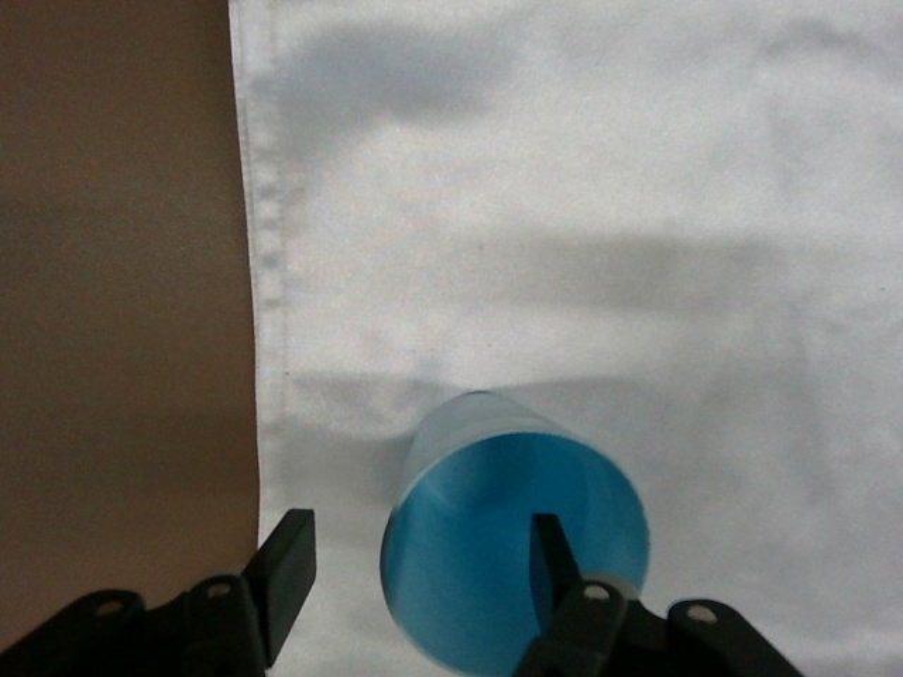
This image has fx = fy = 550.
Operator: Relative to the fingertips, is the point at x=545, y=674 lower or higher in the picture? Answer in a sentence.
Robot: The point at x=545, y=674 is lower in the picture.
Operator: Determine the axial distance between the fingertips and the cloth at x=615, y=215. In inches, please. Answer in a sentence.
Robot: The axial distance from the jaws to the cloth at x=615, y=215 is 2.5 in.
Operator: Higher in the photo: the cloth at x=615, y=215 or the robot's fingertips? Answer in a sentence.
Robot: In the photo, the cloth at x=615, y=215 appears higher than the robot's fingertips.
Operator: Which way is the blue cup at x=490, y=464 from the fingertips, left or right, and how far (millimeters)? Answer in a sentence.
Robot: The off-center distance of the blue cup at x=490, y=464 from the gripper centerline is 25 mm to the right.
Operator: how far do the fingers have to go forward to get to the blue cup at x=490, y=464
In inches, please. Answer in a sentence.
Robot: The remaining forward travel before the fingers are even with the blue cup at x=490, y=464 is 2.6 in.
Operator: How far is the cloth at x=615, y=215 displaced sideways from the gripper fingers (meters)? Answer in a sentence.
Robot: The lateral move that lines the hand up with the cloth at x=615, y=215 is 0.074 m to the right.
